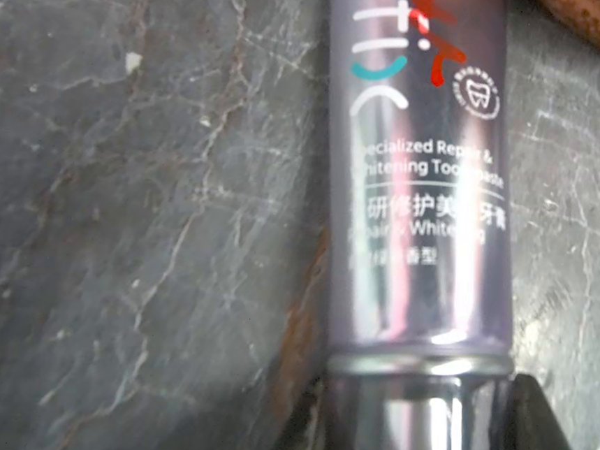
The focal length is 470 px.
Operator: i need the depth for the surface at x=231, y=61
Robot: about 12 centimeters
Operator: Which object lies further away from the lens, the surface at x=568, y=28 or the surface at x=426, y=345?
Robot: the surface at x=568, y=28
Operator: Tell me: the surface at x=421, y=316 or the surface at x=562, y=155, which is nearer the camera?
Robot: the surface at x=421, y=316
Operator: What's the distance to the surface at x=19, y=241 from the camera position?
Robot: about 11 centimeters
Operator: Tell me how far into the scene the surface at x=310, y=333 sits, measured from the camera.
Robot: about 11 centimeters
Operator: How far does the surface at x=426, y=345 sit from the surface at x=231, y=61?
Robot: about 8 centimeters
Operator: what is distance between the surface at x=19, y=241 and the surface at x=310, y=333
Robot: about 6 centimeters
